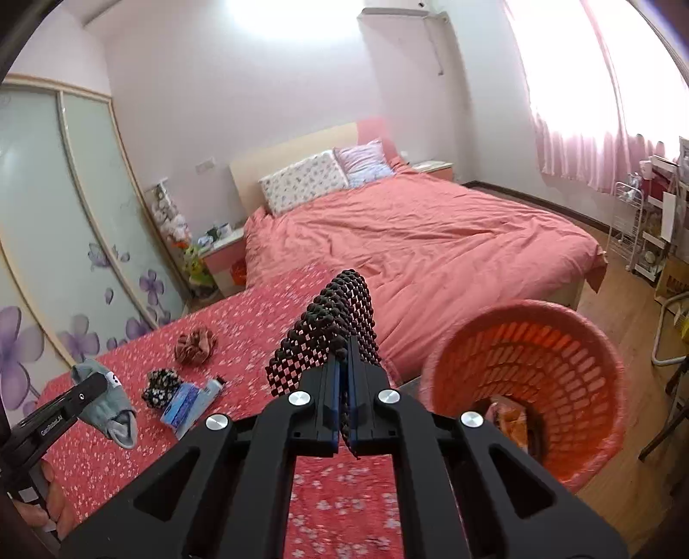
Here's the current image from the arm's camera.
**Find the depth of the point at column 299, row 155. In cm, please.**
roughly 201.8 centimeters

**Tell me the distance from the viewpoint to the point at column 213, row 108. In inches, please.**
roughly 66.0 inches

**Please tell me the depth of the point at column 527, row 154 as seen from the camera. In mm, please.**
roughly 1894 millimeters

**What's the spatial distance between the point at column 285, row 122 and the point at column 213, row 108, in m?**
roughly 0.653 meters

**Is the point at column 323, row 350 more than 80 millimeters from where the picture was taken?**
yes

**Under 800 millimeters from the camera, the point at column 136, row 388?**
yes

